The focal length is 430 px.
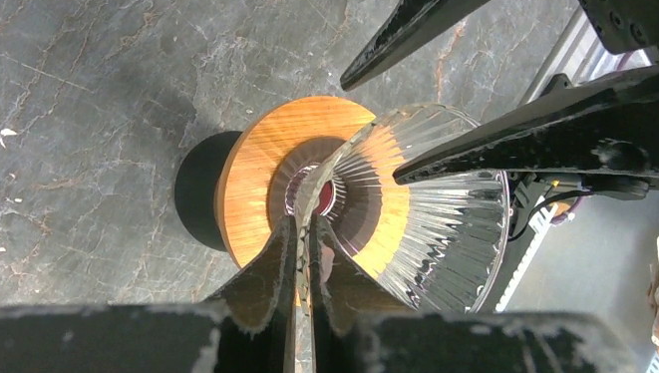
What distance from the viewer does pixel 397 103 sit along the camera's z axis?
1.328ft

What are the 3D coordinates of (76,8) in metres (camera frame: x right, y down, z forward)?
(-0.165, -0.116, 0.267)

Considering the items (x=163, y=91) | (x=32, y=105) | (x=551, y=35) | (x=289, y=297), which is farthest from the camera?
(x=551, y=35)

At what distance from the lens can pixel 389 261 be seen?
219 mm

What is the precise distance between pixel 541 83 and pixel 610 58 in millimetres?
145

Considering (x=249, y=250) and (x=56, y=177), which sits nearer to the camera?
(x=249, y=250)

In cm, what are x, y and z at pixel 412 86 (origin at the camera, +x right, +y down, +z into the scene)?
(7.8, -9.6, 41.2)

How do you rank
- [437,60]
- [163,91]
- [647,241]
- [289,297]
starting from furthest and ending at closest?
[647,241] → [437,60] → [163,91] → [289,297]

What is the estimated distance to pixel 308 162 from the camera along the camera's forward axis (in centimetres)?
19.6

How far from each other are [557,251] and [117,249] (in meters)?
0.49

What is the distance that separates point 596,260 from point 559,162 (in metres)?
0.57

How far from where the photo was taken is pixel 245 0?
324 millimetres

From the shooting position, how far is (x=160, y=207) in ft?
0.99

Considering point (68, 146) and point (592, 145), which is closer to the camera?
point (592, 145)

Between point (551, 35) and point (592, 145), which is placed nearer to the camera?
point (592, 145)

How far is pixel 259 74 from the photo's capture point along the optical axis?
33.4cm

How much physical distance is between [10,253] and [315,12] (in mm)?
282

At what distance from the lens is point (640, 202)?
2.073ft

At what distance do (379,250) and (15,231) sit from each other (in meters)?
0.23

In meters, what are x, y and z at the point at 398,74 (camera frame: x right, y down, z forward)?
(0.064, -0.105, 0.402)

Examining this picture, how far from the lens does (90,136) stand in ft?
0.91

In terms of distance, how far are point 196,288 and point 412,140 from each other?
0.21 meters

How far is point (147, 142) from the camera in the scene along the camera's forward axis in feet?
0.97
